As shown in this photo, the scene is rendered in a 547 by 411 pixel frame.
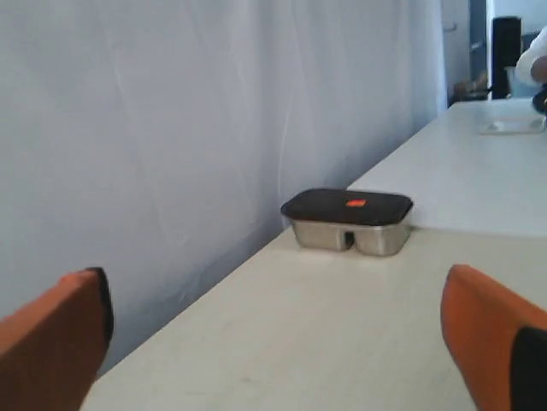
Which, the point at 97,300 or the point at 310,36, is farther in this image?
the point at 310,36

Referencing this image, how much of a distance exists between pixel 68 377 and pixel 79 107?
0.493m

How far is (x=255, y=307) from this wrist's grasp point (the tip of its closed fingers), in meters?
0.526

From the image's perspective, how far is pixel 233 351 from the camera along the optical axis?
0.541 meters

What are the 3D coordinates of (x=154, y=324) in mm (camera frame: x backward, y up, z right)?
(-664, -216, -185)

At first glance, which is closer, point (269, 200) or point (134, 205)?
point (134, 205)

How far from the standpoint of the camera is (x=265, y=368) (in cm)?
50.1

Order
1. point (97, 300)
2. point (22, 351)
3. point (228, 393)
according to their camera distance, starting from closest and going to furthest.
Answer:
point (22, 351), point (97, 300), point (228, 393)

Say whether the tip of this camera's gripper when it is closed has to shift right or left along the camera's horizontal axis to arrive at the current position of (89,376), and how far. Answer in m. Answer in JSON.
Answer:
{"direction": "left", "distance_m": 0.048}

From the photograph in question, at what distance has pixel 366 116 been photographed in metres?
1.169

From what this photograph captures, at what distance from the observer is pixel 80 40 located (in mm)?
523

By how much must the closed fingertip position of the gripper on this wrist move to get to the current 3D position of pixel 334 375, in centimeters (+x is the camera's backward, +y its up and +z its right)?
(-35.3, -17.9, 6.8)

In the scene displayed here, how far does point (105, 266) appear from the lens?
585 mm

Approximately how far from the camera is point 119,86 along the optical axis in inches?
22.49

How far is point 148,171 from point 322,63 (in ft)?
1.732

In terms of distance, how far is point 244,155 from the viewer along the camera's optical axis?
2.607 feet

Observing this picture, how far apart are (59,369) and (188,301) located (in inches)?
25.57

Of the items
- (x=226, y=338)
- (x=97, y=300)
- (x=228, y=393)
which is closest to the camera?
(x=97, y=300)

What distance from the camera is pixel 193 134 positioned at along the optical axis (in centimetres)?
68.9

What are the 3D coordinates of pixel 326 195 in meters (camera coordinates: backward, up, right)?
(-0.826, -0.018, 0.108)

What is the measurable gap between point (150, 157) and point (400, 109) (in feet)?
3.136

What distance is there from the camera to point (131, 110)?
1.935ft

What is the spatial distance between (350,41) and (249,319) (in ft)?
2.482

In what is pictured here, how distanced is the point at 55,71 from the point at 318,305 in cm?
45.5

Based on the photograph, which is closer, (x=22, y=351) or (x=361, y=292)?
(x=22, y=351)

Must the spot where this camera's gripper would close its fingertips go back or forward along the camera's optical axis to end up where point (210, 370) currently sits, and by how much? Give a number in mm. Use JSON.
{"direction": "forward", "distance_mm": 396}

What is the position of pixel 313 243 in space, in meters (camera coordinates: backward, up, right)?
(-0.758, -0.103, 0.074)
